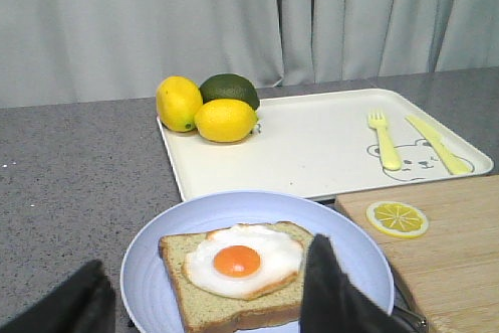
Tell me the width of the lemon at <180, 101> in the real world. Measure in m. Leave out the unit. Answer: 0.064
